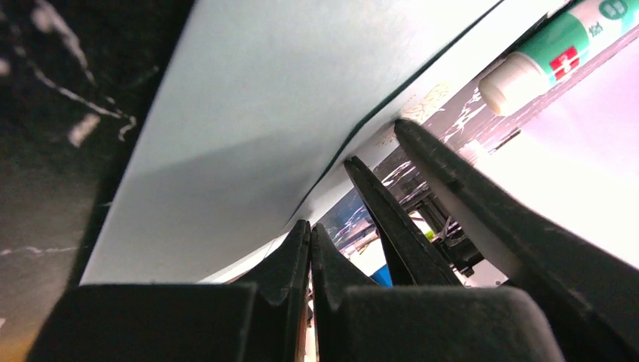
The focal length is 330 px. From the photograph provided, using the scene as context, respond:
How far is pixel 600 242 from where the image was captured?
63.5cm

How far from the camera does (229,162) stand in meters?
0.064

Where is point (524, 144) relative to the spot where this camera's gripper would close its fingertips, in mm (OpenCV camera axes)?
(442, -101, 524)

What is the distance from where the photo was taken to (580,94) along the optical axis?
559mm

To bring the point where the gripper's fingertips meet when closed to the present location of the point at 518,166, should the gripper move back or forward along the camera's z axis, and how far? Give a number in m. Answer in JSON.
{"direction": "forward", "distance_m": 0.553}

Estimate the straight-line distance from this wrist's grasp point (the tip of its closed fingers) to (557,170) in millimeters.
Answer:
696

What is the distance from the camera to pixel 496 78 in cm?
12.5

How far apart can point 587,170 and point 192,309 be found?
2.535ft

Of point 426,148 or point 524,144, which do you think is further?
point 524,144

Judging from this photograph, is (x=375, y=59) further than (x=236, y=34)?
Yes

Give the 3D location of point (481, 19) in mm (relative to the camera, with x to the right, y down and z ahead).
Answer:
(43, -42, 82)

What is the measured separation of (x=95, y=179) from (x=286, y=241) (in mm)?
71

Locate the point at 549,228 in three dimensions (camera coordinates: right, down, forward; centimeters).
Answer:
(5.7, 1.1, 7.8)

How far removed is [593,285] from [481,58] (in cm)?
7.4

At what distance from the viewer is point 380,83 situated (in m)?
0.076

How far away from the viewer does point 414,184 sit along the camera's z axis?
1.059 feet

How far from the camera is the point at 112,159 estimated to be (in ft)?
0.147

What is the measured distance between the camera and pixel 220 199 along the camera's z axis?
75 millimetres

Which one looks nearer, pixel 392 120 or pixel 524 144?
pixel 392 120

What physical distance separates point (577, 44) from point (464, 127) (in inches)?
3.73

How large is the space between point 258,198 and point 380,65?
0.046 metres

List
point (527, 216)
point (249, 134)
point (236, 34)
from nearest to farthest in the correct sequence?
point (236, 34) < point (249, 134) < point (527, 216)

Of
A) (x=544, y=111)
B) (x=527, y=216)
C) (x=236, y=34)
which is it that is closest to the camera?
(x=236, y=34)

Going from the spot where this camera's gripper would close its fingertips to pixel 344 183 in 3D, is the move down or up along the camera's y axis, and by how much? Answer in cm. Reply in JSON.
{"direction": "up", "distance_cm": 1.8}

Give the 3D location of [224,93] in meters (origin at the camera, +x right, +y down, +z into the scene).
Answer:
(-0.013, -0.013, 0.047)

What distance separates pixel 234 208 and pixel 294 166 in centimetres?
1.9

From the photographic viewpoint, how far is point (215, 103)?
48 millimetres
